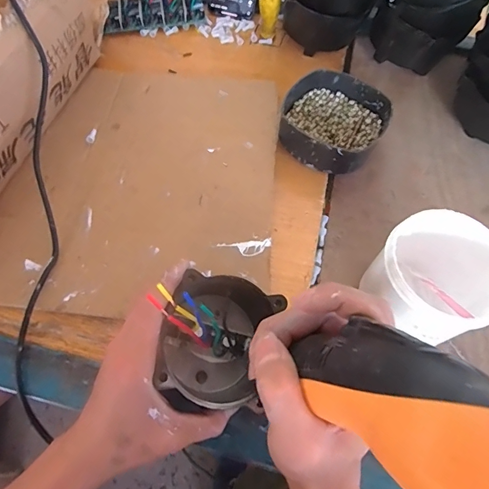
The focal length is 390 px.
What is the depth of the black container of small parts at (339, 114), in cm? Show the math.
Opposite edges: (284, 98), (375, 146)
Actual span ≈ 12.4 cm
Apparent span = √((375 − 284)² + (146 − 98)²) = 103 px
Distance from the camera = focal length × actual span ÷ apparent span = 390 × 12.4 ÷ 103 = 47.0 cm
